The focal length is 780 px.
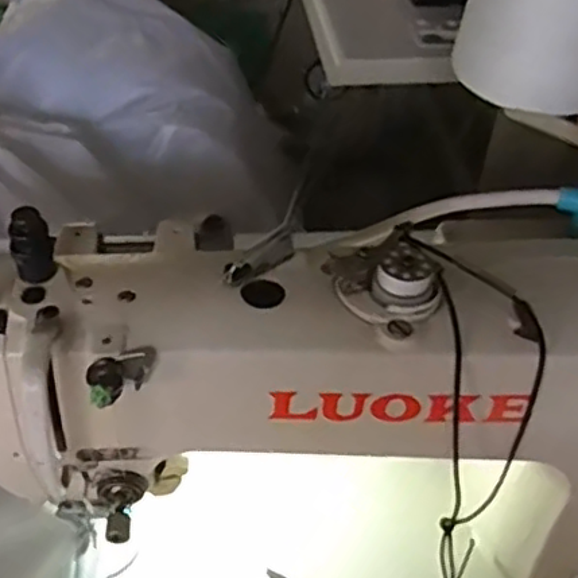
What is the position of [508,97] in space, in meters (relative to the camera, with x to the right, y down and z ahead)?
(0.214, -0.185, 0.788)

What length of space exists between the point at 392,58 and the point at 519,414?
78.9cm

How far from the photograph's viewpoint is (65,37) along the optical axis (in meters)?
1.65

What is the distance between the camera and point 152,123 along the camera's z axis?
1.51 metres

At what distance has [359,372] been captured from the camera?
0.36 meters

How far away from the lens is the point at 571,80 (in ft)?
2.47

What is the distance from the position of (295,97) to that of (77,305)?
229.4 centimetres

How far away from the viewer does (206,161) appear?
143.5 cm

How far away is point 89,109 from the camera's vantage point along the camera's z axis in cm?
153.2

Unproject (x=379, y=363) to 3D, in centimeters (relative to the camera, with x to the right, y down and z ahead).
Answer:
(4.1, 3.4, 35.9)

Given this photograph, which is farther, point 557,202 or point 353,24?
point 353,24

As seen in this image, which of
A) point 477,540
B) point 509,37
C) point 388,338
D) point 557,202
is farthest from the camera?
point 509,37

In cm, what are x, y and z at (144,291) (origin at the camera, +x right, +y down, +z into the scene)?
(-6.9, 0.2, 37.0)

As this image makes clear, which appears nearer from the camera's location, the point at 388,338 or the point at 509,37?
the point at 388,338

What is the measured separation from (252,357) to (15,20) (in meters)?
1.64

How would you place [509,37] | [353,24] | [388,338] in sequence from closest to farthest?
[388,338] < [509,37] < [353,24]

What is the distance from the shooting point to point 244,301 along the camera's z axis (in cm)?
37.1

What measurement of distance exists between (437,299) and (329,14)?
0.92 metres

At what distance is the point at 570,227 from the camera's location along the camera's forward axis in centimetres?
45.9

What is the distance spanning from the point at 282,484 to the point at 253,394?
0.20 meters

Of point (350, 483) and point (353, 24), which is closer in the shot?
point (350, 483)

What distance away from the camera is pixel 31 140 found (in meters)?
1.31

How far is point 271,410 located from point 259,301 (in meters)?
0.05
